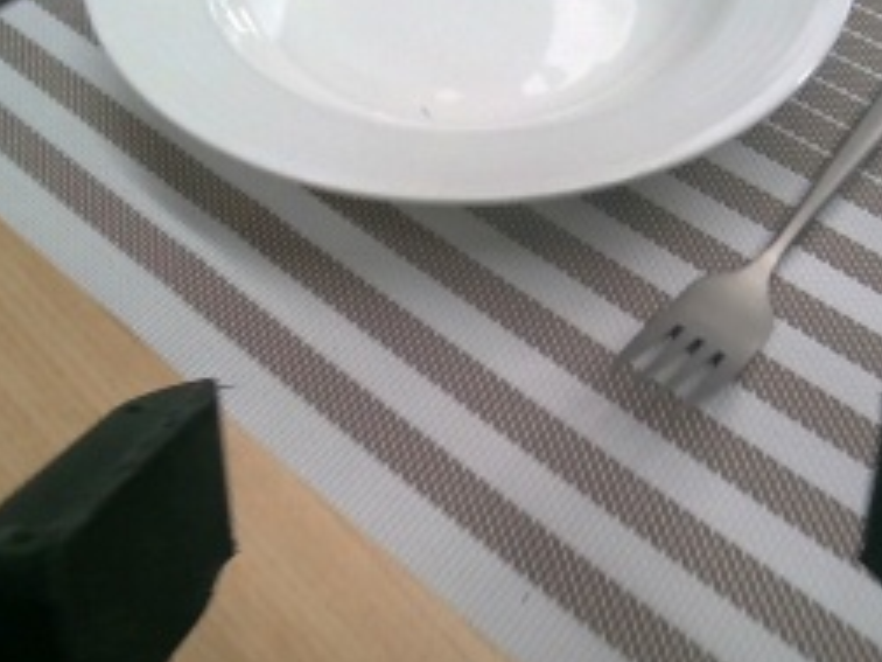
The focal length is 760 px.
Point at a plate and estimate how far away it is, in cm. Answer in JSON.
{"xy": [474, 40], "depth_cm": 22.8}
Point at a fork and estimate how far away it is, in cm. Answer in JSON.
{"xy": [792, 218], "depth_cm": 20.0}
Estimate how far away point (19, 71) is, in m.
0.23
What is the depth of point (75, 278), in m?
0.20
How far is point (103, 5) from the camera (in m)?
0.20
